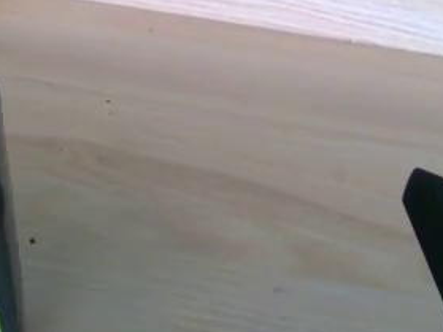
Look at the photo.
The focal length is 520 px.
By my estimate, the surface at [326, 2] is 43.4 centimetres from the camera.
The z-distance from the camera to the surface at [402, 41] is 44.9 centimetres.
The direct distance between the surface at [173, 328] and the surface at [113, 2] works out to 32.2 centimetres.
Of the surface at [253, 308] and the surface at [113, 2], the camera is closer to the surface at [253, 308].
From the lens, the surface at [135, 46] is about 38.1 centimetres away.
The photo places the surface at [415, 126] at a depth of 35.0 centimetres.
The surface at [173, 328] appears at a camera distance of 19.5 centimetres.
The estimated distance from the surface at [415, 126] to the surface at [253, 308] is 19.8 centimetres.
